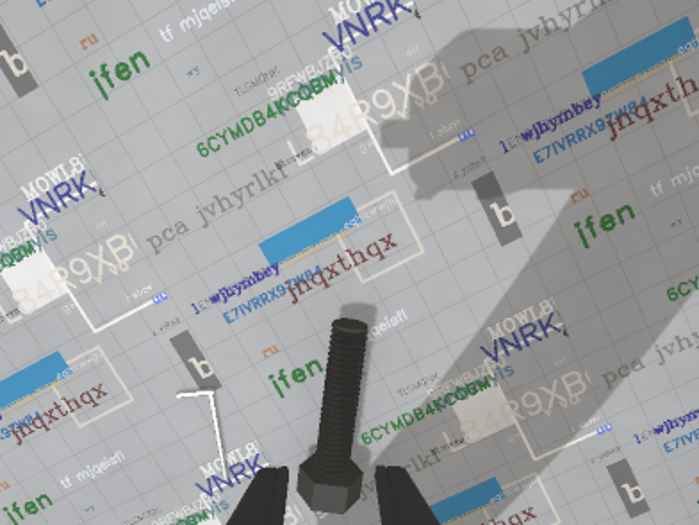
(1) How much distance separates the camera from the hex key at <214, 420>? A rough figure will do.
Solution: 31 cm
(2) I'm wondering how far the hex key at <214, 420> is from point <100, 293>. A rough figure will do.
Solution: 10 cm
(3) What's the distance to point <132, 47> from the camera position? A rough figure will do.
Solution: 28 cm
(4) Give me the range from the camera to the bolt at <330, 465>. A rough figure will do.
Solution: 30 cm
(5) Would you say point <90, 247> lies more than 16 cm from where the camera is?
Solution: yes
